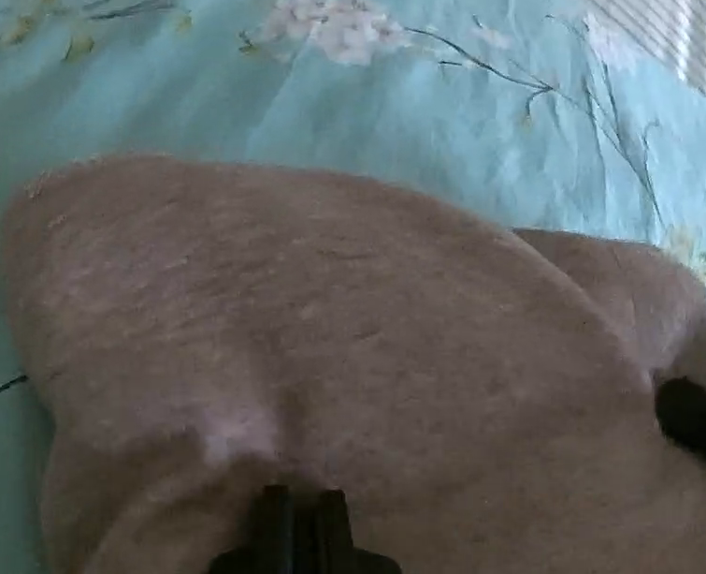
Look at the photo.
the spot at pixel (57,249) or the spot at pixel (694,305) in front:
the spot at pixel (57,249)
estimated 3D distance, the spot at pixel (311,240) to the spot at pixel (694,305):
15.3 cm
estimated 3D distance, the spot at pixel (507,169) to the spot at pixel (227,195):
16.2 cm
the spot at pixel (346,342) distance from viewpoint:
12.9 cm
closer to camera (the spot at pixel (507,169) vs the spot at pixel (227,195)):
the spot at pixel (227,195)
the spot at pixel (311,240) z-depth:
13.7 cm
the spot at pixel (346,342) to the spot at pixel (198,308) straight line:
3.4 cm
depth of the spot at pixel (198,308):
11.8 cm
